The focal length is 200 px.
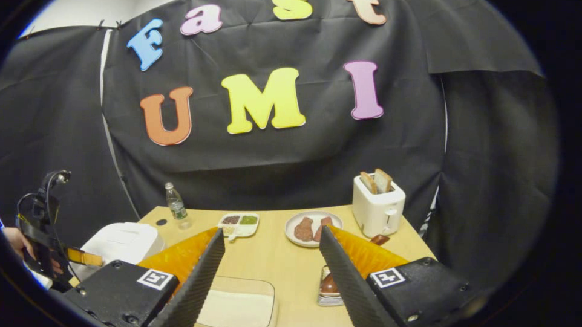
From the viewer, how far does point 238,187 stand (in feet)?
3.02

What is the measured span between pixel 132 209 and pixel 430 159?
1.73 metres

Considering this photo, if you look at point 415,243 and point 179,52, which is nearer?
point 415,243

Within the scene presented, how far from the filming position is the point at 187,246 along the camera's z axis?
0.343 ft

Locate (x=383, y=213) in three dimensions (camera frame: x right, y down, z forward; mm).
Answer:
(279, 170, 519)

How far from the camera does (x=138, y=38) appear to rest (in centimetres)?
63.8

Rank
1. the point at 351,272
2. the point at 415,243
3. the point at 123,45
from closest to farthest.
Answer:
the point at 351,272, the point at 415,243, the point at 123,45

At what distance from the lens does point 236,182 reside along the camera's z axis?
915 mm

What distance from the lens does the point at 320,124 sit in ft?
2.82

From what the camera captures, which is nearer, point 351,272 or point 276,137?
point 351,272

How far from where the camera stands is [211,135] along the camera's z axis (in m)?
0.86

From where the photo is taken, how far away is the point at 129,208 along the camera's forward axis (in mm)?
831

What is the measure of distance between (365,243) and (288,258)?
1.620 ft

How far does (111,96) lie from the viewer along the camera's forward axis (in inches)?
26.26

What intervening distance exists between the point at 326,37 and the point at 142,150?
1.17 metres

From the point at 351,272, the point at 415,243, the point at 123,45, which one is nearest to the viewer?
the point at 351,272

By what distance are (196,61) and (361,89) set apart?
81.3 cm

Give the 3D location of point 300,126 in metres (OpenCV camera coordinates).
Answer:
(0.045, -0.191, 0.871)

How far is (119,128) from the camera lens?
2.434 ft

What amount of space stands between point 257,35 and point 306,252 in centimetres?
105.2

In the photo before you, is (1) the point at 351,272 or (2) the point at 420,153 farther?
(2) the point at 420,153

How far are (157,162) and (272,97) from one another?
2.296ft

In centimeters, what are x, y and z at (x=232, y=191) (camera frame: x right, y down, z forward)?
(-28.4, 16.2, 92.7)
